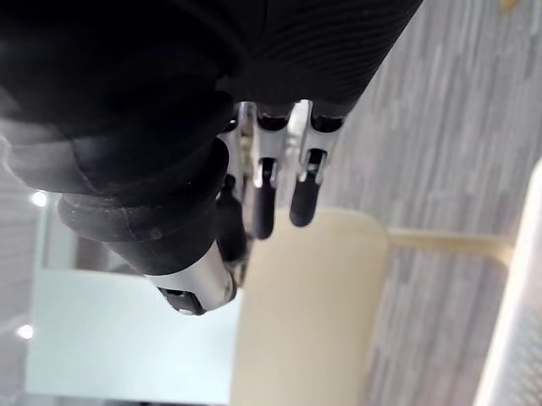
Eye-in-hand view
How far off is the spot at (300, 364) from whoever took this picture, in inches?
I'd say 14.2 inches.

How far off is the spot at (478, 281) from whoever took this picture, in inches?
I'd say 30.8 inches.

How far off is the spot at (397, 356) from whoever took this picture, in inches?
I'd say 44.0 inches.

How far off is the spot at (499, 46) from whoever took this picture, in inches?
I'd say 31.5 inches.

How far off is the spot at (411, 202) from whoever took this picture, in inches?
I'd say 45.5 inches.

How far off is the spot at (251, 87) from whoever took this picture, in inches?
I'd say 3.1 inches.

